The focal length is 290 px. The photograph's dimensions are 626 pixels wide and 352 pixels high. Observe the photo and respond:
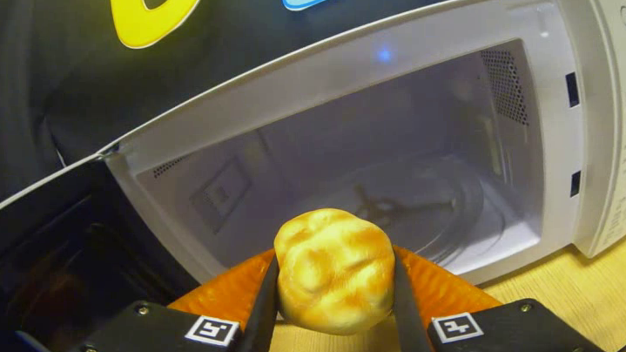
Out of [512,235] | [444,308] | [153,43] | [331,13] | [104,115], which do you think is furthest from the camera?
[104,115]

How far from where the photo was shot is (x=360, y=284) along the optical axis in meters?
0.11

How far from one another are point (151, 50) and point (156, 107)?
0.453 ft

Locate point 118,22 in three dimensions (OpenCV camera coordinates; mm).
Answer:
(-455, -369, 439)

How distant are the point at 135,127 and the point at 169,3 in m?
0.31

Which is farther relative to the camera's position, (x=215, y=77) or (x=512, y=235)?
(x=215, y=77)

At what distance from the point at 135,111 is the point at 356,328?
0.63 meters

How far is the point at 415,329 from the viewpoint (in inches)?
2.98

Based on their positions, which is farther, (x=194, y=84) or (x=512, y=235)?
(x=194, y=84)

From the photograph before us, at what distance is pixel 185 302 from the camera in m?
0.09

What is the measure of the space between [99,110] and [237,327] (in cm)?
70.7

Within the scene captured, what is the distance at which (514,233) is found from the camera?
0.19 m

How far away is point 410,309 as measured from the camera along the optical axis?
0.289 ft

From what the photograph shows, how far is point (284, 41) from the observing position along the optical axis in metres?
0.42

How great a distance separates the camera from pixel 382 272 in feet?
0.39

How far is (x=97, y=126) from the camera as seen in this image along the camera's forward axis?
0.55 meters

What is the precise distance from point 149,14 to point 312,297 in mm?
632

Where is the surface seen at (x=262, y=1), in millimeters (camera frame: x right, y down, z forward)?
(-94, -333, 392)

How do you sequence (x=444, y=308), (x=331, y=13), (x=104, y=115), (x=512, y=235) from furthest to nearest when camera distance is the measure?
(x=104, y=115) → (x=331, y=13) → (x=512, y=235) → (x=444, y=308)

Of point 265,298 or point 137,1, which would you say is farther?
point 137,1

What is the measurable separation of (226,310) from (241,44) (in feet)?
1.56

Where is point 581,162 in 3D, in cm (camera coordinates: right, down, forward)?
(17.6, -0.2, 12.6)

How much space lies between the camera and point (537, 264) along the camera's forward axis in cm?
18.0
